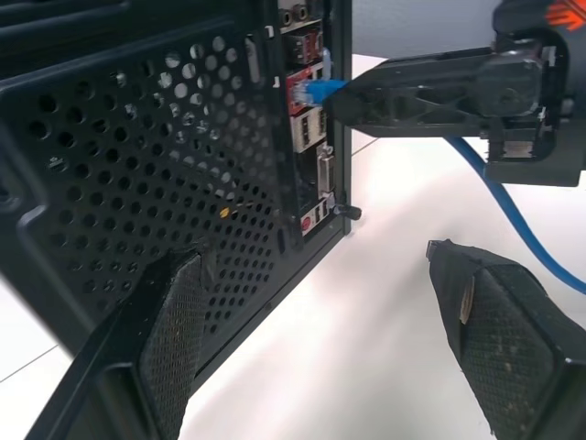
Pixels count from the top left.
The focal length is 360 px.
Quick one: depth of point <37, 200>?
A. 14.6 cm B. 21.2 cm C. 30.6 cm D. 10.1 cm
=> D. 10.1 cm
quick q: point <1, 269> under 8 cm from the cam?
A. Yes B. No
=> B. No
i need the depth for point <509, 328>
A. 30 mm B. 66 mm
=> B. 66 mm
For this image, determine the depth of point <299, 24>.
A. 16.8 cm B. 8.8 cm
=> A. 16.8 cm
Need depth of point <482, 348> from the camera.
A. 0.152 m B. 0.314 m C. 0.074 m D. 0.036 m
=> C. 0.074 m
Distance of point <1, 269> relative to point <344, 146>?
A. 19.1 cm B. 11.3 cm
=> A. 19.1 cm
